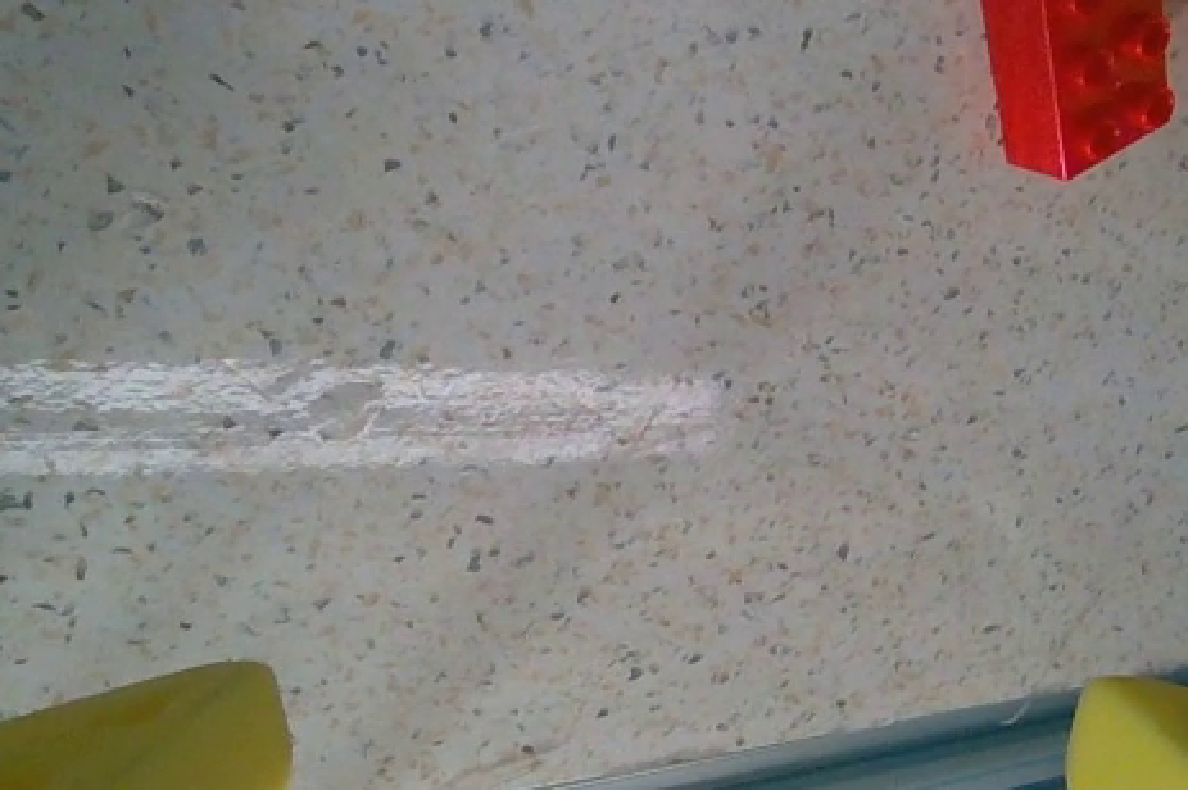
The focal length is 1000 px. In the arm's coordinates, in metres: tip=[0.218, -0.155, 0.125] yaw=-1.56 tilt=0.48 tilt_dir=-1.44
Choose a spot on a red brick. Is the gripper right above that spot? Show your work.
Red brick: pixel (1078, 39)
Spot straight below the gripper: (399, 320)
Gap right in the picture ≈ 0.139 m
Gap up in the picture ≈ 0.045 m
Picture right, in the arm's axes = (cos(yaw), sin(yaw)) = (cos(-1.56), sin(-1.56)) = (0.011, -1.000)
Picture up, in the arm's axes = (-sin(yaw), cos(yaw)) = (1.000, 0.011)
Move = gap right * picture right + gap up * picture up = 0.139 * (0.011, -1.000) + 0.045 * (1.000, 0.011) = (0.047, -0.139) m
New position = tip + move = (0.218, -0.155) + (0.047, -0.139) = (0.265, -0.294) m
Distance to move = sqrt(0.047^2 + (-0.139)^2) = 0.147 m
Lined up (within 0.02 m)? 0.147 >= 0.02, so no
